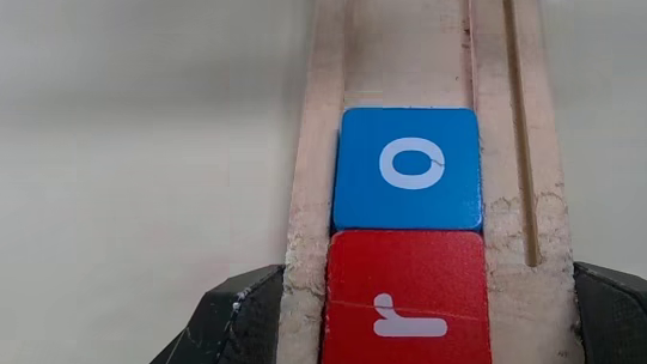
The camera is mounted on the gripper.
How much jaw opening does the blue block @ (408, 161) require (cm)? It measures about 3.1 centimeters.
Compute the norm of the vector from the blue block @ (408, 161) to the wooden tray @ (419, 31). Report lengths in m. My estimate is 0.048 meters.
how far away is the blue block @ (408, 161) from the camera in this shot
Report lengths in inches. 4.2 inches.
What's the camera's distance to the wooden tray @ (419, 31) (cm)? It's roughly 13.1 centimeters from the lens.
